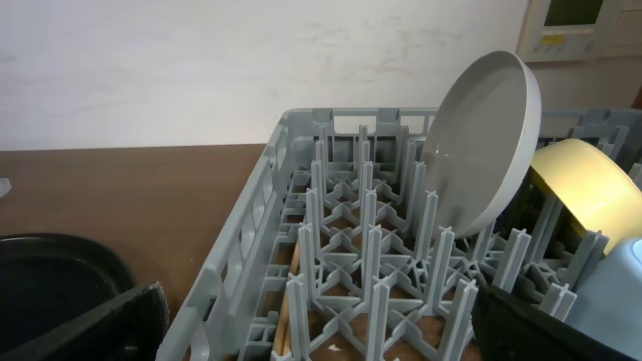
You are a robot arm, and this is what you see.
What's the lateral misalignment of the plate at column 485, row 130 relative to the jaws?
Probably 164 mm to the right.
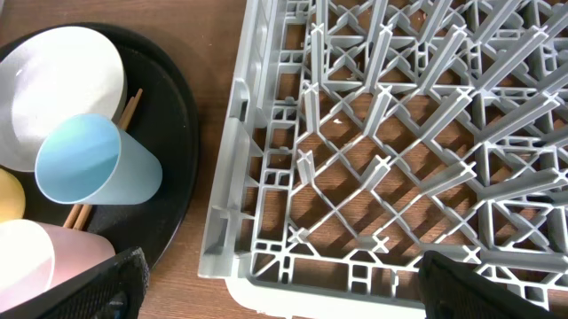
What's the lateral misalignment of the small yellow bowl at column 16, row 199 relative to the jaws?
Probably 290 mm to the left.
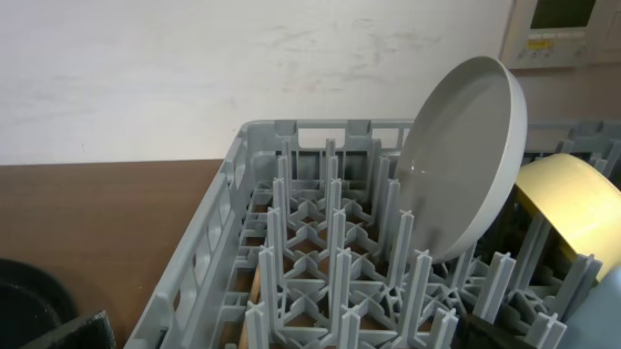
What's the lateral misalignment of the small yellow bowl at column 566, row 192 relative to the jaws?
Probably 214 mm to the right.
